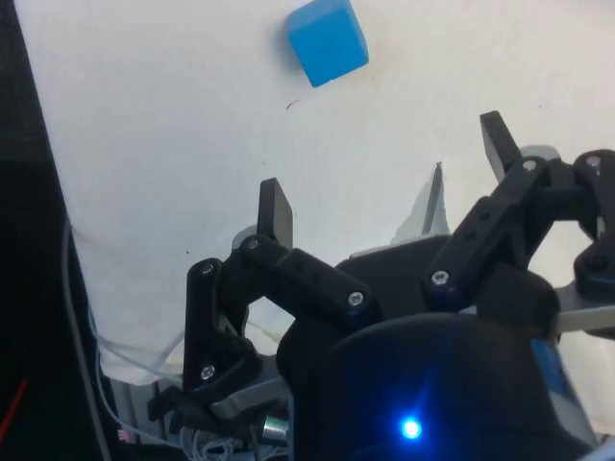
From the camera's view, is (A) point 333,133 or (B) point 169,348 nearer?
(A) point 333,133

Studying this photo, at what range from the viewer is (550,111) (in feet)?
1.77

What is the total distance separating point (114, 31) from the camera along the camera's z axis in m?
0.51

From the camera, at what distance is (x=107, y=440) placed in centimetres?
88.9

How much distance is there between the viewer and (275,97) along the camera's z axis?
0.54 metres

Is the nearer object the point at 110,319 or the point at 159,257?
the point at 159,257

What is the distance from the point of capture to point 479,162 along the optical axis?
0.57m

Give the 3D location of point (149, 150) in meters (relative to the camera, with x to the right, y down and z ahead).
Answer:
(-0.157, -0.089, 0.576)

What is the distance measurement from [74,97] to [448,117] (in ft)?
1.14

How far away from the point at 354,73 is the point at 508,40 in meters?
0.13

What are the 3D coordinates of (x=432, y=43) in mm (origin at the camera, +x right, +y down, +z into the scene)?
(106, -169, 503)

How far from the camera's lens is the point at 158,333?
73.4cm

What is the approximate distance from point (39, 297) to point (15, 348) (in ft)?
0.45

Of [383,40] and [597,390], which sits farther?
[597,390]

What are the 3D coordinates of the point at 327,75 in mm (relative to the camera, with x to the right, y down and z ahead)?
(14, -133, 470)

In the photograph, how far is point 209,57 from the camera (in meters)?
0.52

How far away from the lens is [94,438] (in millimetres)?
901

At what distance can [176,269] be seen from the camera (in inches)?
26.38

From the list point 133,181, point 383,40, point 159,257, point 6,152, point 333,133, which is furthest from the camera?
point 6,152

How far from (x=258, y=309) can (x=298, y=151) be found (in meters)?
0.21

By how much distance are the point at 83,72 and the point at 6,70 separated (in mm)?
1003

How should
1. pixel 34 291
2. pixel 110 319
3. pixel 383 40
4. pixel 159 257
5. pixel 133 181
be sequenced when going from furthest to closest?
pixel 34 291 → pixel 110 319 → pixel 159 257 → pixel 133 181 → pixel 383 40

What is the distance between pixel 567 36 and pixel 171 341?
551mm
